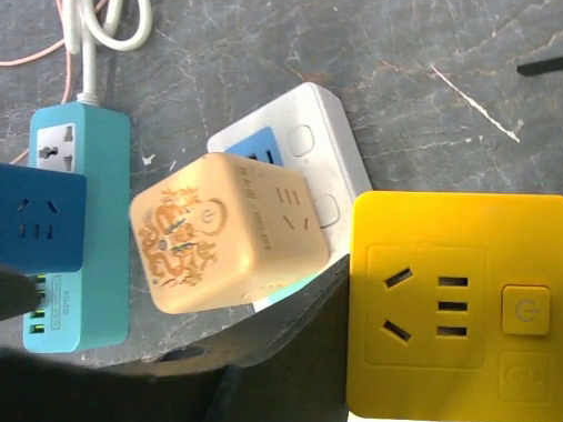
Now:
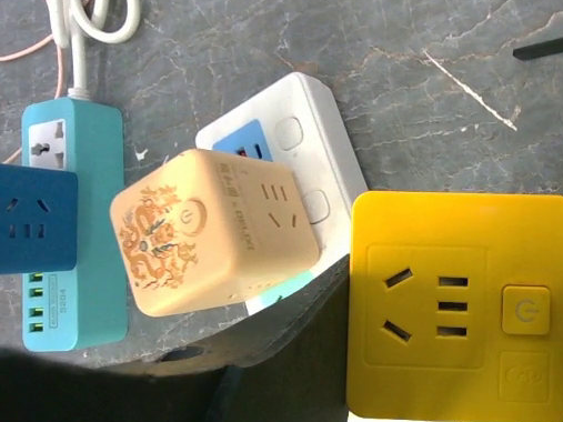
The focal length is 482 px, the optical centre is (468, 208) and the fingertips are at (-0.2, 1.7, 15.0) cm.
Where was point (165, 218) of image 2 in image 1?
[185, 218]
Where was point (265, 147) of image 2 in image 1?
[277, 153]
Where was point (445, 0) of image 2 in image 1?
[452, 18]
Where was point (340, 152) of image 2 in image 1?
[349, 160]
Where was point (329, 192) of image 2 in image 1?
[339, 198]
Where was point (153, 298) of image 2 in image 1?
[171, 295]
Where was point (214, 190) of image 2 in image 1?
[235, 191]
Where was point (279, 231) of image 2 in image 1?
[293, 233]
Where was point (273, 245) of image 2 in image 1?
[288, 246]
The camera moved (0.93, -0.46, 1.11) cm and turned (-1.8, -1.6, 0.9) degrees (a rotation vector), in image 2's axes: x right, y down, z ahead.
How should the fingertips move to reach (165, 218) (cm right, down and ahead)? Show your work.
In image 1: (185, 218)
Lens distortion: small
With the camera's turn undone = (185, 218) rotated by (1.8, 1.6, -0.9) degrees = (203, 207)
Parallax in x = 203 − 165 = 38 px
Pixels from centre = 203 − 468 = -265 px
Depth = (focal length × move right − pixels from centre × move ahead) / parallax = (482 × 0.93 − (-265) × 1.11) / 38 = (448.26 − (-294.15)) / 38 = 742.41 / 38 = 19.5 cm
Right of the camera = (x − centre x) × depth / focal length = (165 − 468) × 19.5 / 482 = -12.3 cm
Down from the camera = (y − centre y) × depth / focal length = (218 − 208) × 19.5 / 482 = 0.4 cm
Offset = (right, down, depth) − fingertips = (-12.3, 0.4, 19.5) − (-0.2, 1.7, 15.0) = (-12.1, -1.3, 4.5) cm
Between the fingers? no
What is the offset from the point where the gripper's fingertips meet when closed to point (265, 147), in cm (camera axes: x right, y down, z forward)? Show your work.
In image 1: (277, 153)
Lens distortion: small
With the camera's turn undone = (277, 153) rotated by (1.8, 1.6, -0.9) degrees = (291, 141)
Parallax in x = 291 − 265 = 26 px
Pixels from centre = 291 − 468 = -177 px
Depth = (focal length × move right − pixels from centre × move ahead) / parallax = (482 × 0.93 − (-177) × 1.11) / 26 = (448.26 − (-196.47)) / 26 = 644.73 / 26 = 24.8 cm
Right of the camera = (x − centre x) × depth / focal length = (265 − 468) × 24.8 / 482 = -10.4 cm
Down from the camera = (y − centre y) × depth / focal length = (147 − 208) × 24.8 / 482 = -3.1 cm
Offset = (right, down, depth) − fingertips = (-10.4, -3.1, 24.8) − (-0.2, 1.7, 15.0) = (-10.2, -4.8, 9.8) cm
Between the fingers? no
